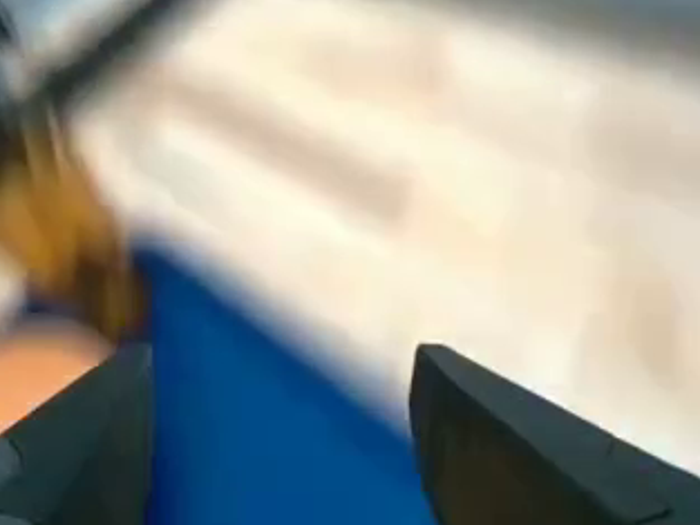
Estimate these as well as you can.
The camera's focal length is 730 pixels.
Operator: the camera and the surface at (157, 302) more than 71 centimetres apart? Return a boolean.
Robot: false
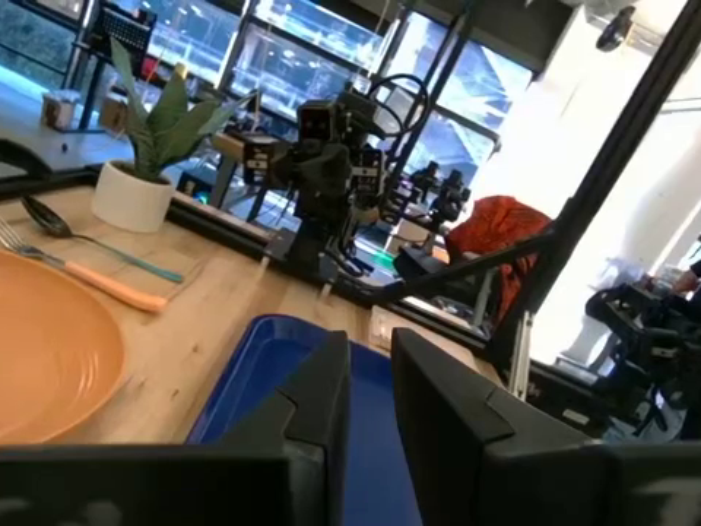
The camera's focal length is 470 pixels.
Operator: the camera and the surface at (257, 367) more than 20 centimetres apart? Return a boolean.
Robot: true
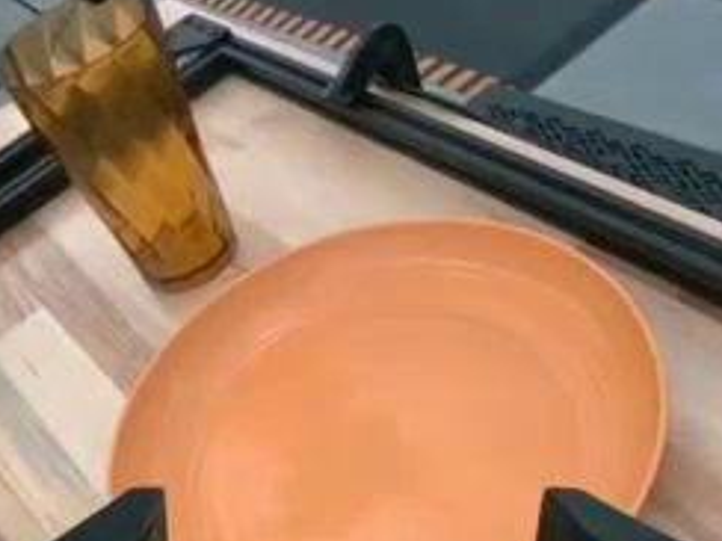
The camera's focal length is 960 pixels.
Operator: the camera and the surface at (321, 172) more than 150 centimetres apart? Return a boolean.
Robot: false
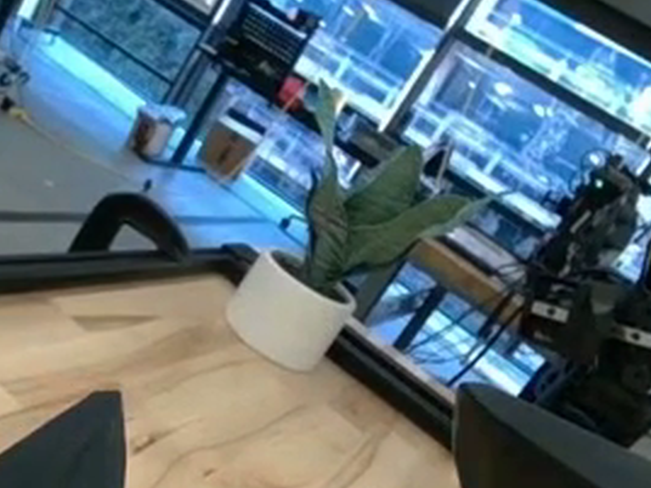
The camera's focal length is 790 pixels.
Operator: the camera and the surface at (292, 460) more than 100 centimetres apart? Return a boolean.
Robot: false
